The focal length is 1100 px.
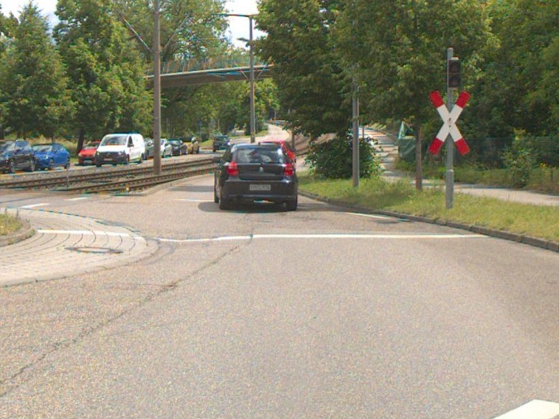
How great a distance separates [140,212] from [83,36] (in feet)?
185

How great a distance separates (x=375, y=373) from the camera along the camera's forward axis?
759 centimetres

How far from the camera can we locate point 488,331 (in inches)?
369

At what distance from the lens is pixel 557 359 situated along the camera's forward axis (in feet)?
27.3

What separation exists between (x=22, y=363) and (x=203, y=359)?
1.29 meters

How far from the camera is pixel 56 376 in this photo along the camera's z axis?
283 inches

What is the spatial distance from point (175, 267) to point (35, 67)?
56640 millimetres

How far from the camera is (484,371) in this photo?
7.78 m

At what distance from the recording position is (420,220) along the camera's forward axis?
885 inches

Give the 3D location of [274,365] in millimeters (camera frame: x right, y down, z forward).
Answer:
(-36, 1037, 7770)

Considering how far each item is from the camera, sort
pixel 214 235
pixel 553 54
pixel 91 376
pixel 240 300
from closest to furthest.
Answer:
pixel 91 376, pixel 240 300, pixel 214 235, pixel 553 54

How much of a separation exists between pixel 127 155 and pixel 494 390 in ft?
187

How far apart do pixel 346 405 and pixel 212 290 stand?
478cm

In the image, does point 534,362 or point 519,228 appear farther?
point 519,228

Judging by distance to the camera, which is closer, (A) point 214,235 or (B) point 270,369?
(B) point 270,369

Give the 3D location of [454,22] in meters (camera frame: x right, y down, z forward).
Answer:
(4.04, -4.14, 25.56)

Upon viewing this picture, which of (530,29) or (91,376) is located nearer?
(91,376)

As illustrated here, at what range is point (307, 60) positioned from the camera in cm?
3518

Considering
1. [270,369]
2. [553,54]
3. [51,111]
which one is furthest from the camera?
[51,111]

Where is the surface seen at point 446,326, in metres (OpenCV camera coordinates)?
(1.43, 0.96, 9.60)

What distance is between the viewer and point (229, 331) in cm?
909

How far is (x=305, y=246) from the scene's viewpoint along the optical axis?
1641 centimetres

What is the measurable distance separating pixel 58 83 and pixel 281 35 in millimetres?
36004
